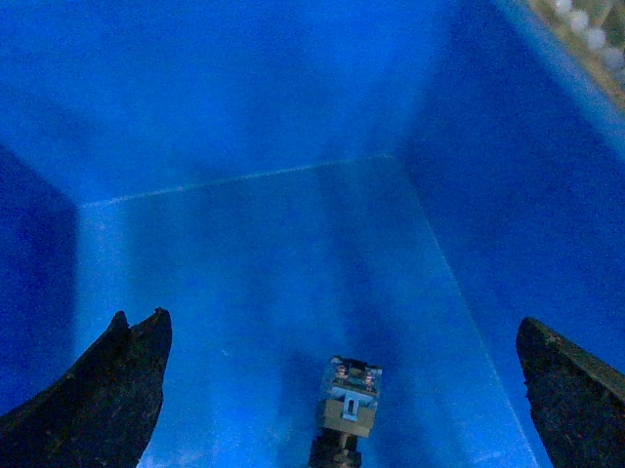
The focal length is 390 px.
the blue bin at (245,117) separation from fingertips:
23cm
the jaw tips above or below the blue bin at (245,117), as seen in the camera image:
below
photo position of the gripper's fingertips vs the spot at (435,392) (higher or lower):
higher
